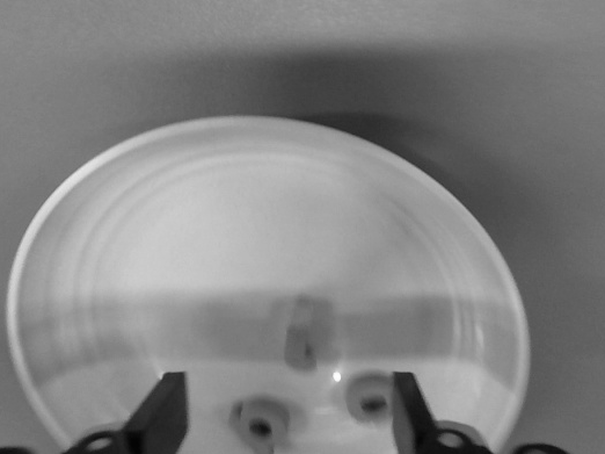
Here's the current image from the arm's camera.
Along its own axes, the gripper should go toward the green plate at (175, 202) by 1.7 inches left and 2.7 inches up.
